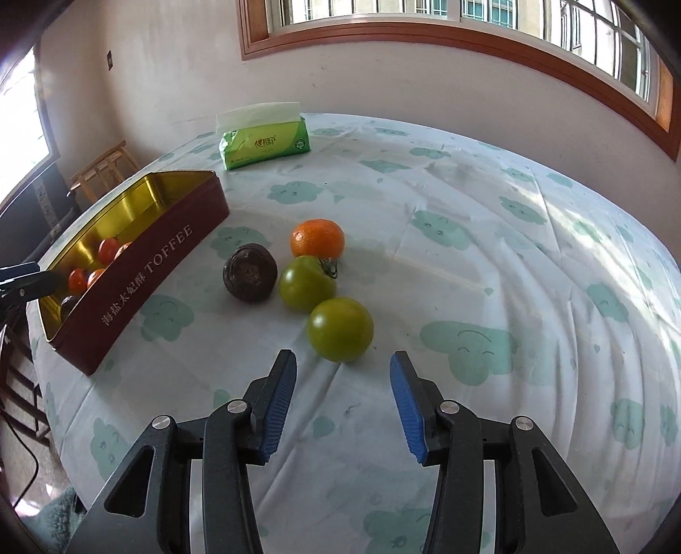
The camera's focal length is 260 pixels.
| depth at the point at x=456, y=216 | 24.0cm |
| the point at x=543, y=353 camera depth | 13.9cm |
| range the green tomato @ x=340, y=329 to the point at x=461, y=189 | 25.1cm |
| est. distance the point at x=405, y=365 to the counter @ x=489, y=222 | 20.7cm |
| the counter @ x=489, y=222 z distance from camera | 23.3cm |
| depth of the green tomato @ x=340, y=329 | 13.0cm |
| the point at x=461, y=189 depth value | 27.8cm |
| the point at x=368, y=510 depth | 9.4cm |
